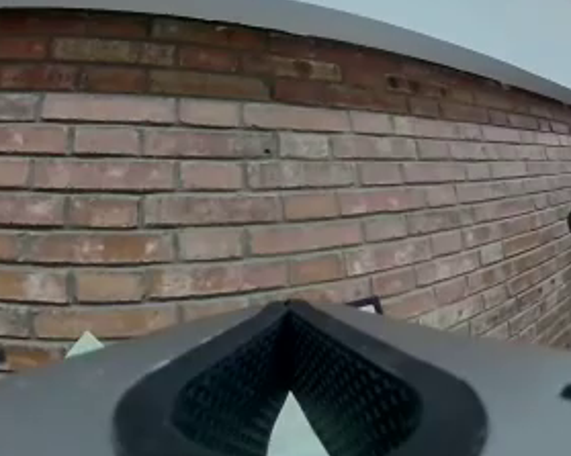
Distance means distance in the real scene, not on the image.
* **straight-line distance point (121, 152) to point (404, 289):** 616 millimetres
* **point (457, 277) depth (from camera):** 727 millimetres
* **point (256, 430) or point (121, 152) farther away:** point (121, 152)
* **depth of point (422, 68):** 719 millimetres
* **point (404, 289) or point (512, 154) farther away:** point (512, 154)
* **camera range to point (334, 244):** 603 millimetres
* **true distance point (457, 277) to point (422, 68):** 554 millimetres
